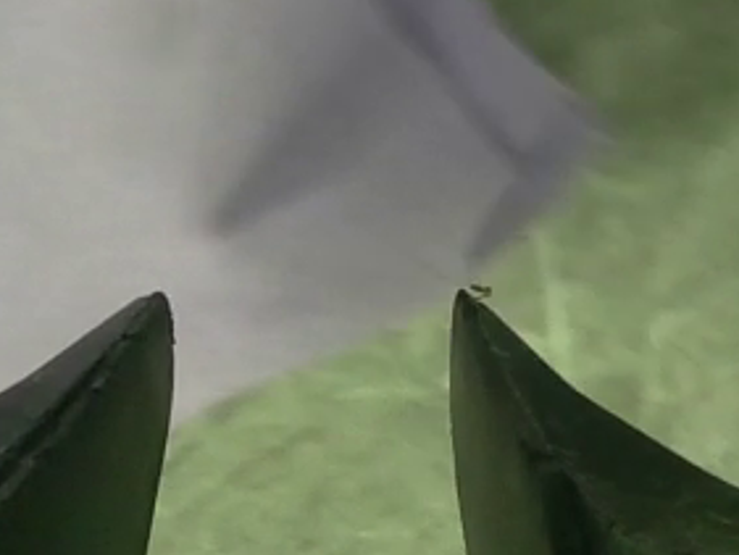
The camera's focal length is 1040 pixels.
Operator: Report the depth value at point (737, 222).
1: 0.246 metres 2: 0.166 metres 3: 0.542 metres 4: 0.365 metres
Robot: 2
Operator: How far into the scene is point (645, 382), counting from the camera?
1: 0.098 metres 2: 0.188 metres
Robot: 2
Operator: What's the length of the vector from point (566, 306) to point (645, 382)?
Robot: 0.023 metres
Operator: Can you estimate how far point (327, 387) is from point (737, 222)?
1: 0.079 metres 2: 0.174 metres
Robot: 1
Operator: How far is point (287, 530) located from point (285, 180)?
1: 0.137 metres 2: 0.212 metres 3: 0.089 metres 4: 0.328 metres
Robot: 3
Operator: What depth does the camera see point (566, 306) at?
1: 0.306 metres 2: 0.179 metres
Robot: 2
